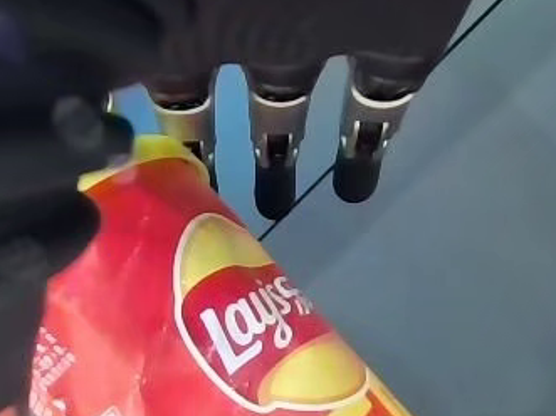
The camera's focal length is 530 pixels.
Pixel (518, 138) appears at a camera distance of 29cm.
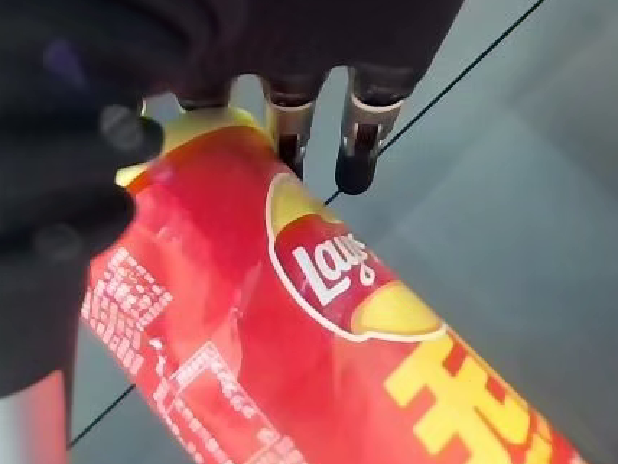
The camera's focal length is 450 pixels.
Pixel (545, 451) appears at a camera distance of 8cm.
